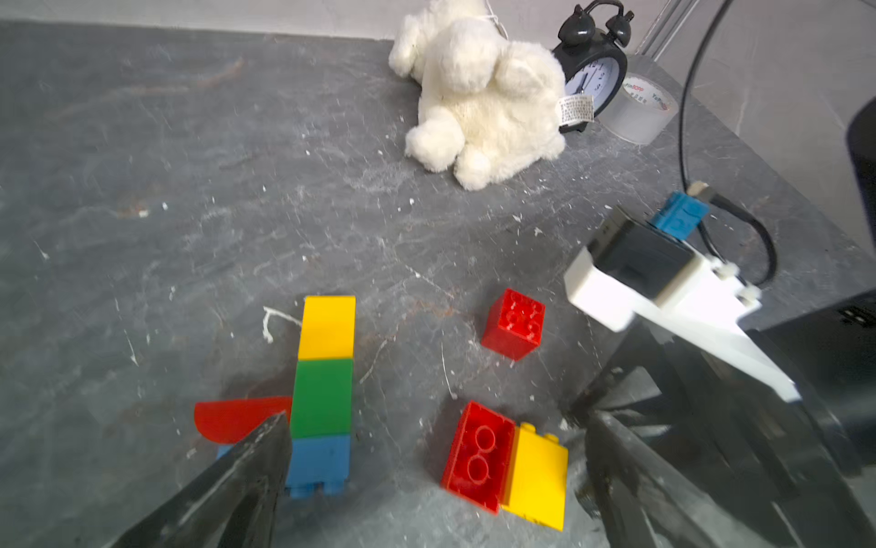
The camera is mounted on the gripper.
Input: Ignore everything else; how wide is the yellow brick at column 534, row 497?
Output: 1.4 inches
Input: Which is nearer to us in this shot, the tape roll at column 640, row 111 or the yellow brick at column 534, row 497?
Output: The yellow brick
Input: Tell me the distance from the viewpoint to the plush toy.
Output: 10.6 inches
